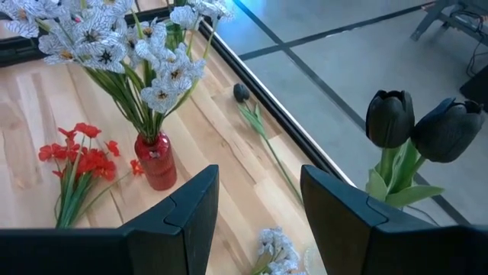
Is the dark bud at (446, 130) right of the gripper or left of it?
Confirmed: right.
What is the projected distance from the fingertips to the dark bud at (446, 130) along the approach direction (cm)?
6.7 centimetres forward.
